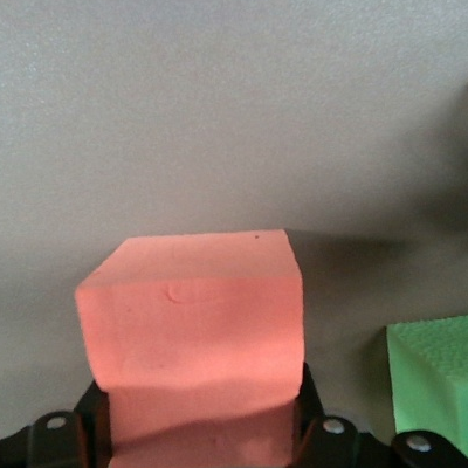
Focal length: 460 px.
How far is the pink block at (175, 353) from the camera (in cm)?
12.7
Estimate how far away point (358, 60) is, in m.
0.17
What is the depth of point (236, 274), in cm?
12.1
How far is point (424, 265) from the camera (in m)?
0.18
